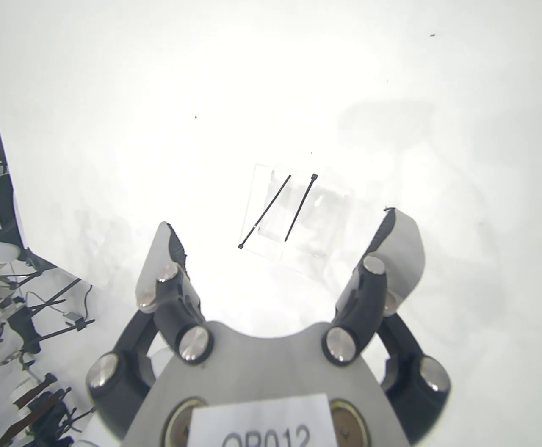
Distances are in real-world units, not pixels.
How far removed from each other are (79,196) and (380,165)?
1.728 ft

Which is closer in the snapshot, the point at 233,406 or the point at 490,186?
the point at 233,406

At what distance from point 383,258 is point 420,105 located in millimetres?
155

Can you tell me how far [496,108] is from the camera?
0.15 meters

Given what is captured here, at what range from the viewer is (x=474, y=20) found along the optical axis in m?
0.14

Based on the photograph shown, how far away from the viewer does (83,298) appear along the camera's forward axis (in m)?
1.72

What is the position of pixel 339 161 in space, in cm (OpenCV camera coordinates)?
(5.6, -4.9, 19.4)

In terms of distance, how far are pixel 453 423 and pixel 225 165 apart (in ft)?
1.28

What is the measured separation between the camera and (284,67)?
7.55 inches

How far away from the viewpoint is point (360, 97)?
17.6cm

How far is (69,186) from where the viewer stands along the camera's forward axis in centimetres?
36.9

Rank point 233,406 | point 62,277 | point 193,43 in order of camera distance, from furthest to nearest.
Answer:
point 62,277, point 193,43, point 233,406

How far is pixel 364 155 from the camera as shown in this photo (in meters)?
0.18

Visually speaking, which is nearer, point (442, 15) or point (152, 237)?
point (442, 15)

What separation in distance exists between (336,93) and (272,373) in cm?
21.1

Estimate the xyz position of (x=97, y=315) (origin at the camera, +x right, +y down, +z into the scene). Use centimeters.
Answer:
(-166.9, 95.3, 167.8)

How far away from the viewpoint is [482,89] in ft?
0.48
